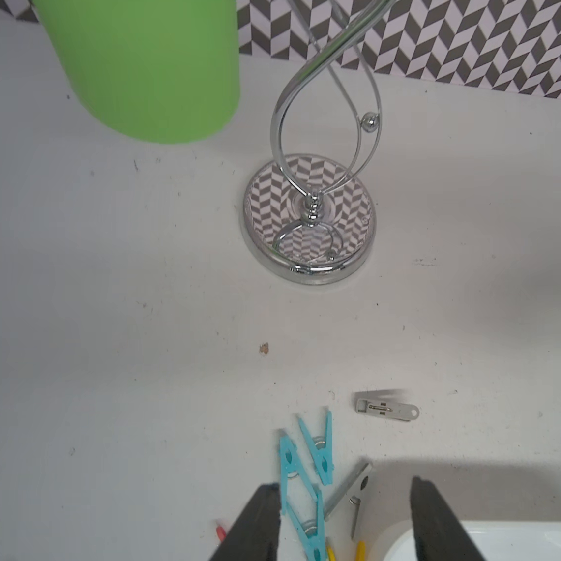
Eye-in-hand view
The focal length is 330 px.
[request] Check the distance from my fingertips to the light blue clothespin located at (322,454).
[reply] 20.9 cm
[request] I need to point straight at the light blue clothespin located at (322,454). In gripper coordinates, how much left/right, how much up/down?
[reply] 0.1 cm right, 15.8 cm down
